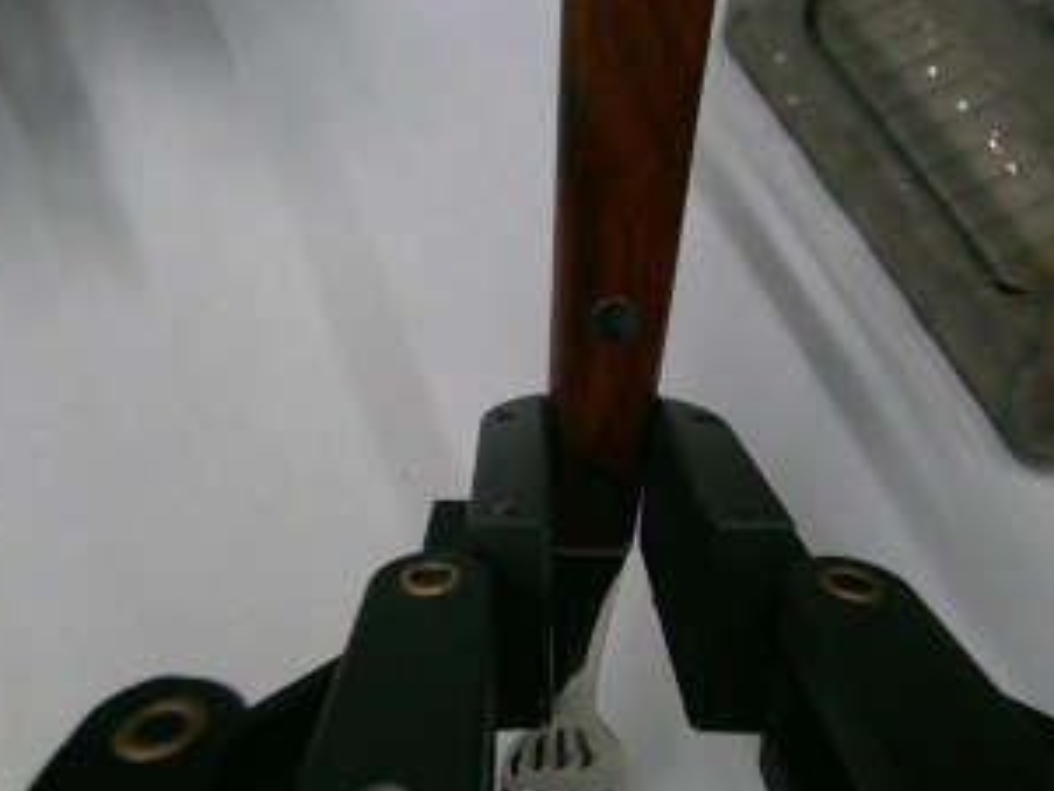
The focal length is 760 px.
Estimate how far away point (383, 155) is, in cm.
21.1
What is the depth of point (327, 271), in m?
0.202
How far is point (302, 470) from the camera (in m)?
0.185
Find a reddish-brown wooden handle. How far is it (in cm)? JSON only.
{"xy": [639, 26], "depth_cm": 7.2}
